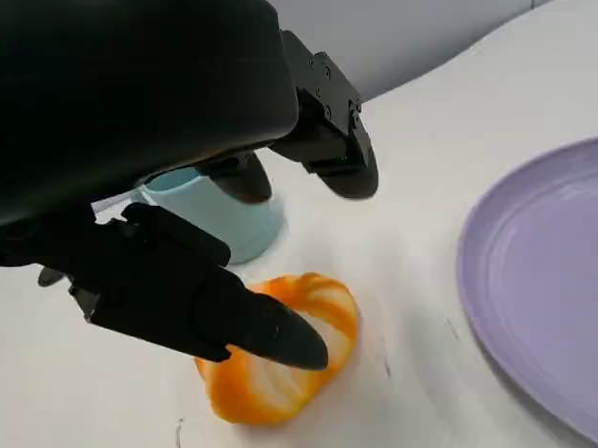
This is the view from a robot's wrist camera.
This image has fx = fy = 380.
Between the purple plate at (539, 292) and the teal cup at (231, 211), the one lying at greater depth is the teal cup.
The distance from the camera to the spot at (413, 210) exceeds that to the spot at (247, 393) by 9.3 cm.
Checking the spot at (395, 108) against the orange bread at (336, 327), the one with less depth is the orange bread at (336, 327).
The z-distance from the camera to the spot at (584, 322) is 20.1 cm.
